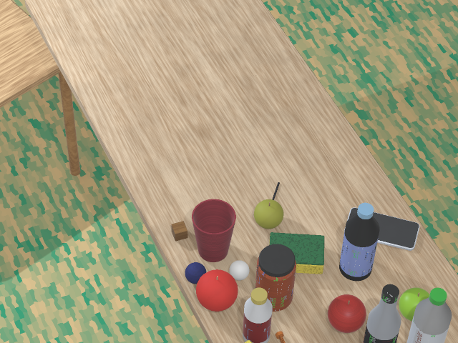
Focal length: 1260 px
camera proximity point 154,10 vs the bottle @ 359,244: the bottle @ 359,244
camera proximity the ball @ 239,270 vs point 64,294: the ball @ 239,270
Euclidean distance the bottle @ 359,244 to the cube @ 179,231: 0.38m
